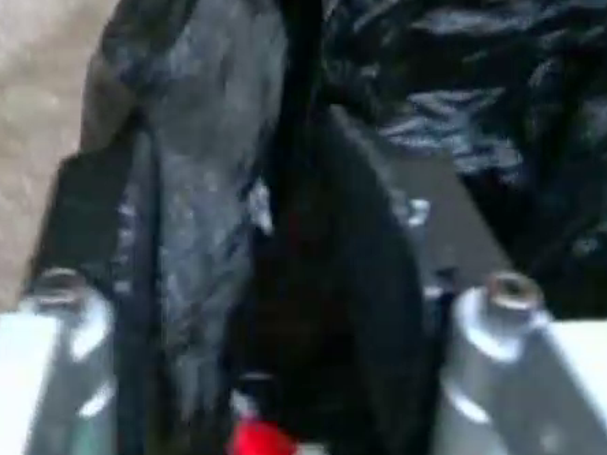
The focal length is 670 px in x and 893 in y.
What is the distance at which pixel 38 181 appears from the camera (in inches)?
15.71

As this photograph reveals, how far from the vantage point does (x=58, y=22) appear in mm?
454

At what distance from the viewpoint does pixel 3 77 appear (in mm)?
415

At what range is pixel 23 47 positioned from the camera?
43.2cm
